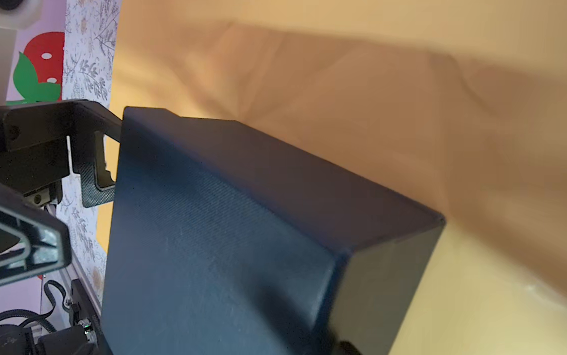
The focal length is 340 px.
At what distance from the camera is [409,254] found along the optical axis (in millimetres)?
122

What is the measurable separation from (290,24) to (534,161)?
0.392 feet

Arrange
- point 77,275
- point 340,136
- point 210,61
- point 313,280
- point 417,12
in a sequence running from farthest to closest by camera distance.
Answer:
point 77,275 > point 210,61 > point 340,136 > point 417,12 > point 313,280

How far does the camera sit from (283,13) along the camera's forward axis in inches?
7.39

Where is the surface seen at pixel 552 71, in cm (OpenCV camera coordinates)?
(8.0, -3.0, 12.2)

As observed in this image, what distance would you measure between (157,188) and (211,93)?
10.9 cm

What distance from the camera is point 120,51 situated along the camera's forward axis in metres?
0.33

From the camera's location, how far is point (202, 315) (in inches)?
4.96

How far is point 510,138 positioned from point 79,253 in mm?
518

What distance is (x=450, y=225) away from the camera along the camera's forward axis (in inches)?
5.63

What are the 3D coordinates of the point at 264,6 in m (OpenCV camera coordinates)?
(-0.013, -0.092, 0.196)

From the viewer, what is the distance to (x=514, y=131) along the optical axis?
0.13 m

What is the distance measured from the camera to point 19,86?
48.8 cm

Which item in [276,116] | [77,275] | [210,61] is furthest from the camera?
[77,275]

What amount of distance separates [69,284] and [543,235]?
0.56 meters

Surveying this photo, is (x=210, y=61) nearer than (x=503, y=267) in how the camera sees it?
No

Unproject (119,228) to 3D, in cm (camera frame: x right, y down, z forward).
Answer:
(-8.7, 2.5, 16.5)

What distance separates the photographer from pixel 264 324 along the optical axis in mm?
105

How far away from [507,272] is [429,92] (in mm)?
65

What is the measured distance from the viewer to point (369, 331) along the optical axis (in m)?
0.12

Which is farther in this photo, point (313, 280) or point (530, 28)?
point (530, 28)

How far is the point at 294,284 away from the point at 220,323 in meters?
0.04

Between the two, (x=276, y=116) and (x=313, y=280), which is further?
(x=276, y=116)
